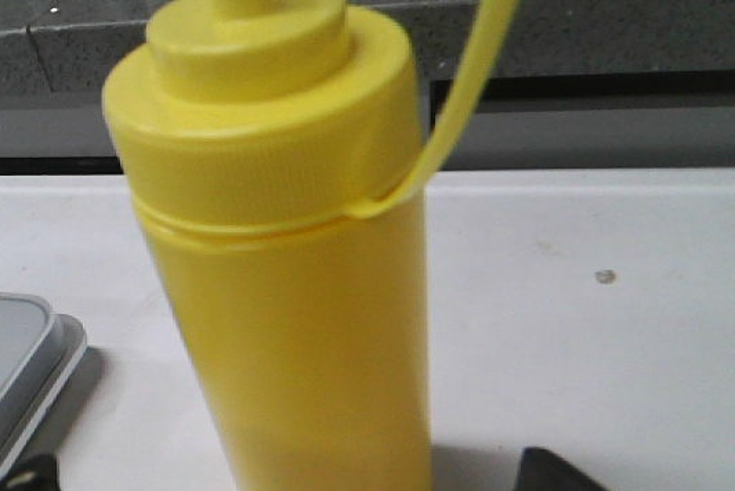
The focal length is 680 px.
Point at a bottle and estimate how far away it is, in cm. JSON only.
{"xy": [263, 116], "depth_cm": 11.4}
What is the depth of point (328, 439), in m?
0.166
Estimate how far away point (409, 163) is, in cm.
13.1
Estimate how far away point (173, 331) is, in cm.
32.6
